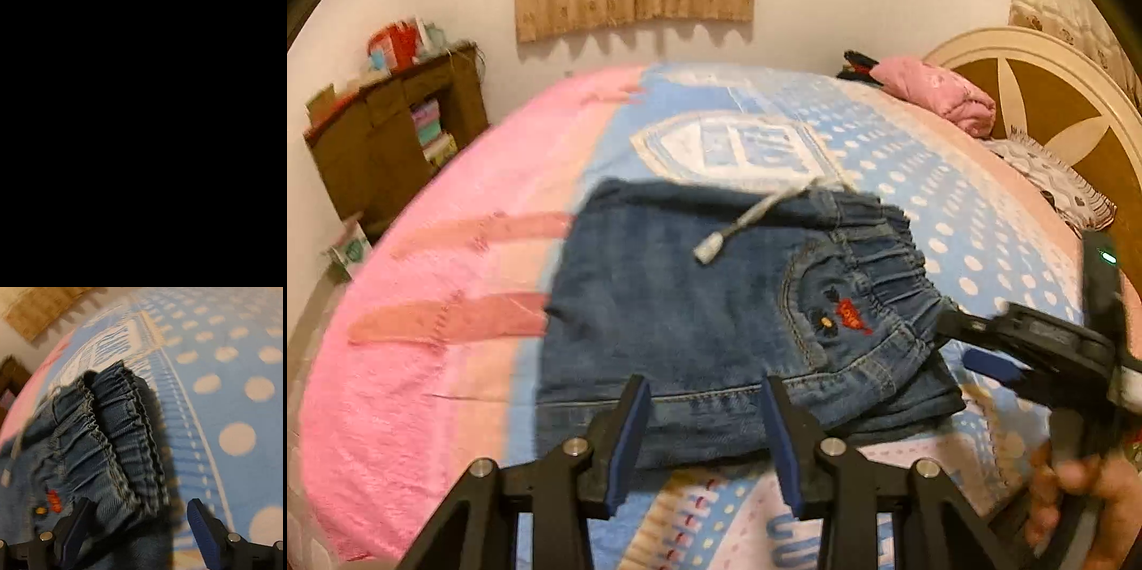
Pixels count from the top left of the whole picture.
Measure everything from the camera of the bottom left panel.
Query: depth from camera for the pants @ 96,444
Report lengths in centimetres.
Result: 13.9 cm
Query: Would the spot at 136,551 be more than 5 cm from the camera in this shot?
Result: yes
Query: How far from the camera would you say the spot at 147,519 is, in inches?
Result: 4.1 in
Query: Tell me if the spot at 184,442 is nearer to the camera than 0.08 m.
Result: no
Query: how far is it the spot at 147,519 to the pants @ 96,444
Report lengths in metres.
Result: 0.071 m
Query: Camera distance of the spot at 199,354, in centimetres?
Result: 18.8 cm
